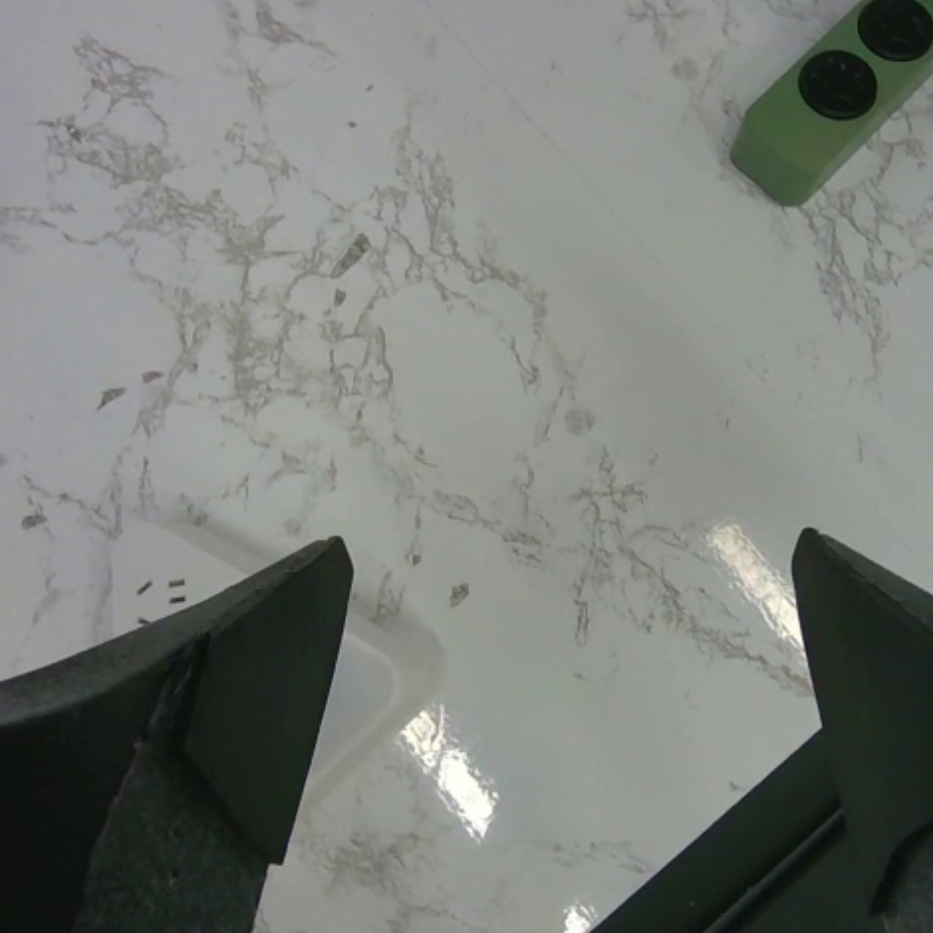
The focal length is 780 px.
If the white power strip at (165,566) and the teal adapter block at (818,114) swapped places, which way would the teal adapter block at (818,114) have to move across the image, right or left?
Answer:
left
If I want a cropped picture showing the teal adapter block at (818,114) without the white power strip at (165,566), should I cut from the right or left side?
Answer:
left
